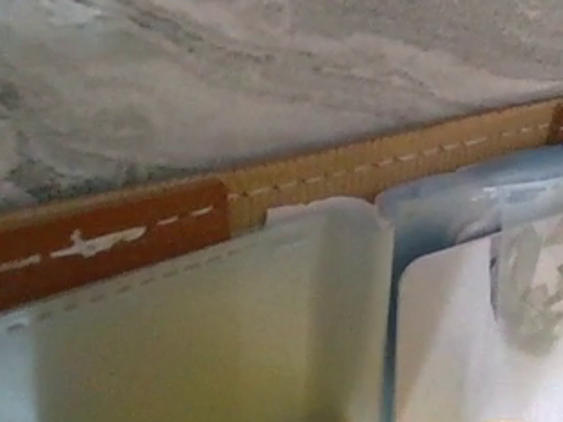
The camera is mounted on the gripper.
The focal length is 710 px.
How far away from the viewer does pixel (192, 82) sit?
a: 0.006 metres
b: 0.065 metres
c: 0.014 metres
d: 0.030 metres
b: 0.065 metres
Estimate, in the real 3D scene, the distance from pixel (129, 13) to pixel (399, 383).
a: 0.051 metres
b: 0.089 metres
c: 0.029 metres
a: 0.051 metres
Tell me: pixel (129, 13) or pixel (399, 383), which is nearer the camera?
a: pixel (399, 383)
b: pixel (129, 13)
b: pixel (129, 13)
